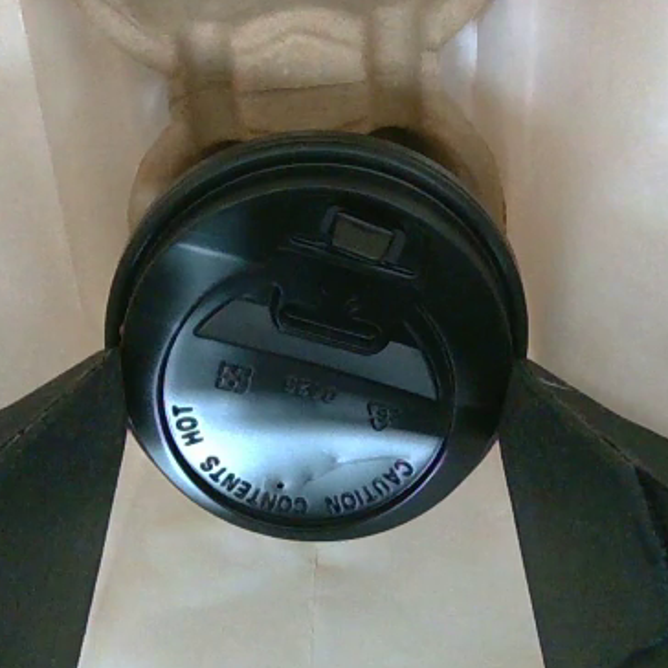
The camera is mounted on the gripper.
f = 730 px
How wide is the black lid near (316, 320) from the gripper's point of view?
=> 78 mm
